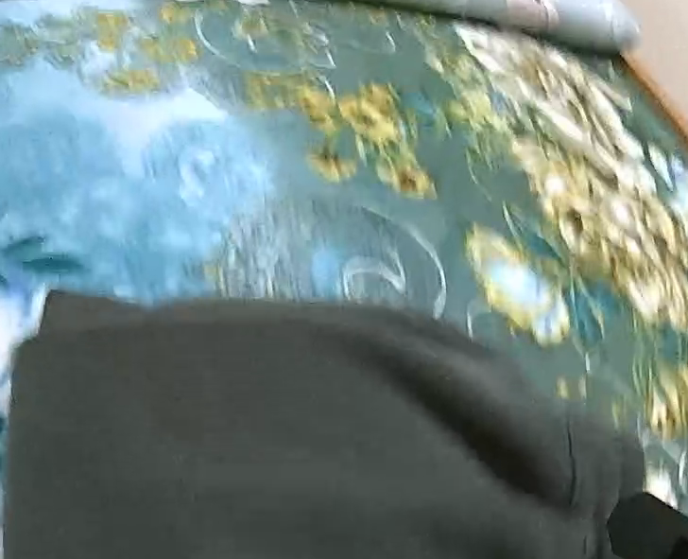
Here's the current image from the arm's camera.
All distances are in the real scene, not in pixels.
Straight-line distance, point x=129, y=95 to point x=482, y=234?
Just about 24.0 cm.
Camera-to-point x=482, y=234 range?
It's 38.6 cm away.
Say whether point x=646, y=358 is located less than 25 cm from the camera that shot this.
No
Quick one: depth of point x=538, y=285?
Estimated at 38.4 cm.
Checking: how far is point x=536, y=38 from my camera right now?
Roughly 71.5 cm from the viewpoint.
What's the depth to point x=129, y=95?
It's 31.6 cm away.
